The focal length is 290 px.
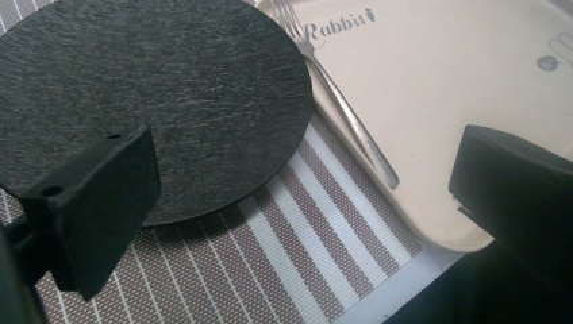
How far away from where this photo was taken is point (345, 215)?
19.1cm

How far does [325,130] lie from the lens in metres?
0.22

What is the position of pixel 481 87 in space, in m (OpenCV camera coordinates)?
(0.184, -0.070, 0.271)

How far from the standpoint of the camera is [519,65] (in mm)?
295

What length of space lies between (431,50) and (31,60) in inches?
12.86

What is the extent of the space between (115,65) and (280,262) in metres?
0.18

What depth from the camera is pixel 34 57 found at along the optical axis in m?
0.19

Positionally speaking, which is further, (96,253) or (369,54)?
(369,54)

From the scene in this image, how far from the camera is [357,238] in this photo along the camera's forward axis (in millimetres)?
185

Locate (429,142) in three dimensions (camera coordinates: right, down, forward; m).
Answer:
(0.114, -0.015, 0.231)

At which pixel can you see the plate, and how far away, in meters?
(168, 87), 0.205 meters

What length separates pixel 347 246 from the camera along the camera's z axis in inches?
7.13

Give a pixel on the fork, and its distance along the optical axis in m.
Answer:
(345, 115), 0.226 m

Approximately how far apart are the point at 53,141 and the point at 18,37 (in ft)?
0.28

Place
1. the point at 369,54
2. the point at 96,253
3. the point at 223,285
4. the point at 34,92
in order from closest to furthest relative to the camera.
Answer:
the point at 96,253
the point at 223,285
the point at 34,92
the point at 369,54

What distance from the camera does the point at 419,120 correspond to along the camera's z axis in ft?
0.79

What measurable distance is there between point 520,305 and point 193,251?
20.2 cm

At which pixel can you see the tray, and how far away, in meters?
(458, 74), 0.274 meters

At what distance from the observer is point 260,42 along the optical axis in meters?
0.23

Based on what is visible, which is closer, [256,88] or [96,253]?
[96,253]
